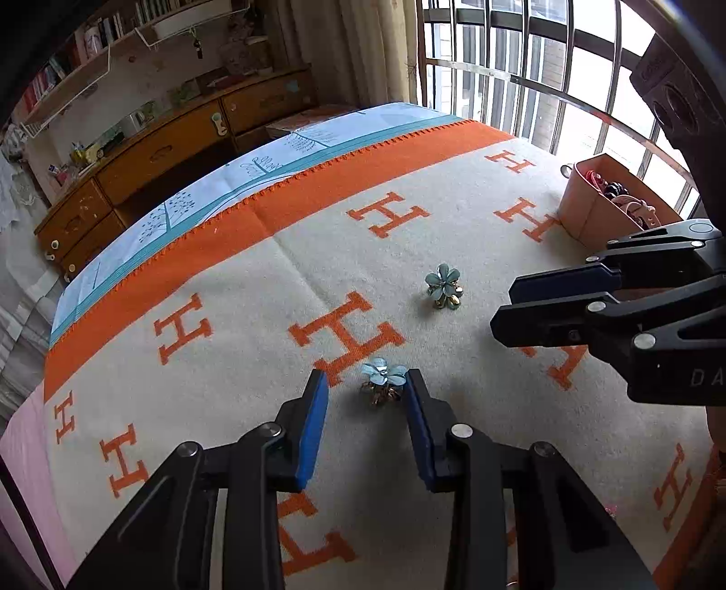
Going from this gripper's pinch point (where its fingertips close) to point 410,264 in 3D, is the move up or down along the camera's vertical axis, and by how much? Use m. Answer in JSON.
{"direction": "up", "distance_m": 0.062}

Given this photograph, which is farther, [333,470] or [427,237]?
[427,237]

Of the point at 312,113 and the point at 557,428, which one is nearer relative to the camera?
the point at 557,428

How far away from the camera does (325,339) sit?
147 mm

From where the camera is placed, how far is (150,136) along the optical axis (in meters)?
0.566

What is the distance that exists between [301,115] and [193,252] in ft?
2.451

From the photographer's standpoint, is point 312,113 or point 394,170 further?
point 312,113

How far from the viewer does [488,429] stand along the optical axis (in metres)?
0.110

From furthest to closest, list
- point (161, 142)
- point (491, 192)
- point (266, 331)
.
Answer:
1. point (161, 142)
2. point (491, 192)
3. point (266, 331)

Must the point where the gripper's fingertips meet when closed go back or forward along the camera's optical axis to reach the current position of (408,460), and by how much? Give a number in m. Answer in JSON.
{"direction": "back", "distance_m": 0.022}

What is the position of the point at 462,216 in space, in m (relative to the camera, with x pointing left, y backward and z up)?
(-0.076, -0.193, 0.069)

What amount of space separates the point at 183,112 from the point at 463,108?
0.912 metres

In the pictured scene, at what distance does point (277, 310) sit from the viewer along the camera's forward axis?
16.1 cm

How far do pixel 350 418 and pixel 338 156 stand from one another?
264 mm

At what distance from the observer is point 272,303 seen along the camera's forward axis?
16.5 cm

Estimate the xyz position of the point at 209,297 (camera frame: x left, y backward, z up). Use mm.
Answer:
(106, -175, 7)

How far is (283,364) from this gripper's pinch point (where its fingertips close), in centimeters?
4.2

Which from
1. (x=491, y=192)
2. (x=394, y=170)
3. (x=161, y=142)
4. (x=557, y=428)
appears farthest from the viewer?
(x=161, y=142)

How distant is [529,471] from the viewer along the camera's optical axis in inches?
2.29

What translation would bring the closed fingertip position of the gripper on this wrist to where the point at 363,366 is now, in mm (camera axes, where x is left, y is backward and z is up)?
(-1, -1, 7)

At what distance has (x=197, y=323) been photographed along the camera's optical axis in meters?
0.163

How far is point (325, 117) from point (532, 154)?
2.080 feet

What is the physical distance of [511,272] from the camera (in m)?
0.159

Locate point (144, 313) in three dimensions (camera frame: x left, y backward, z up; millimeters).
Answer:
(175, -176, -4)

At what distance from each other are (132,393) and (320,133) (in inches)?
14.61

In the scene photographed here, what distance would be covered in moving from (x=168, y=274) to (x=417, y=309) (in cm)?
20.3

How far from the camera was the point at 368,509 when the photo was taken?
0.097 meters
